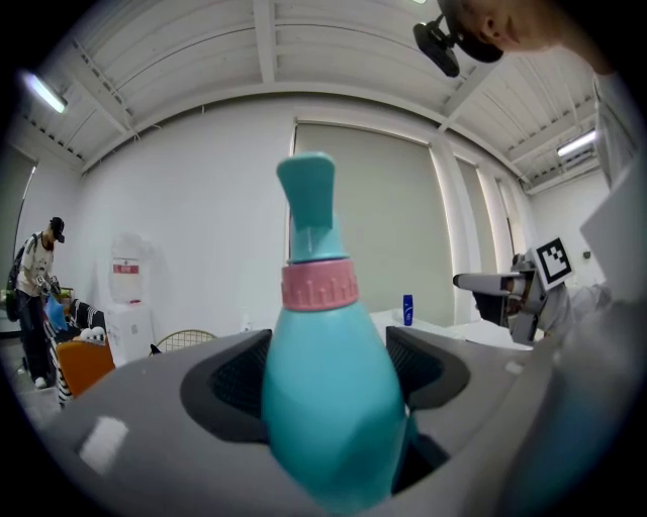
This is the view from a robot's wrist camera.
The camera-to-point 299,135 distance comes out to 1165 mm.
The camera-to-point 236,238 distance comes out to 837 mm.
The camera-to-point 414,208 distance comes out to 1243 mm.
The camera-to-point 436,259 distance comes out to 1215 mm.
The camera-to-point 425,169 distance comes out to 1341 mm.
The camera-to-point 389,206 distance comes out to 1200 mm.
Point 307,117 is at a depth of 1137 mm.
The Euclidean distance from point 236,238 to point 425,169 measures 1883 mm.
